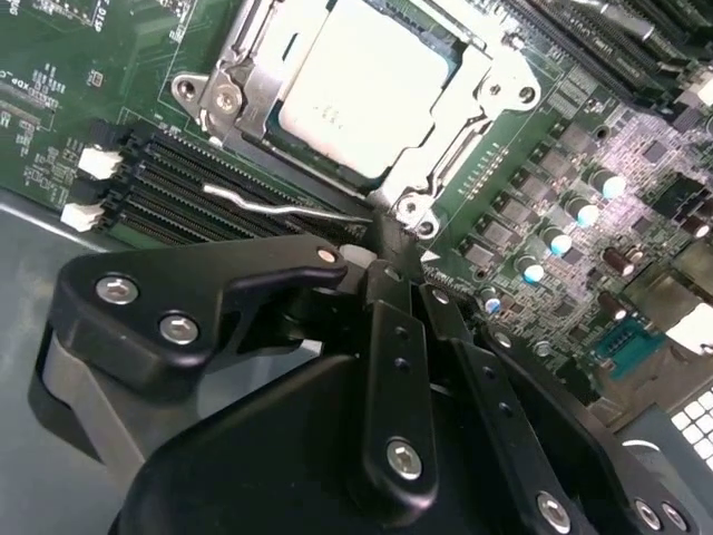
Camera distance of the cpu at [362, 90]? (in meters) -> 0.135 meters or so.
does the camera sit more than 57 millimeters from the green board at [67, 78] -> yes
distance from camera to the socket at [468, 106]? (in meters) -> 0.141 meters, roughly.
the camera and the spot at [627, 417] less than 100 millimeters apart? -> no
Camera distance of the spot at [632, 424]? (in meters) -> 0.185 meters.
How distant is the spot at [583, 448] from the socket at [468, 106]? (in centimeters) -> 10.3 centimeters
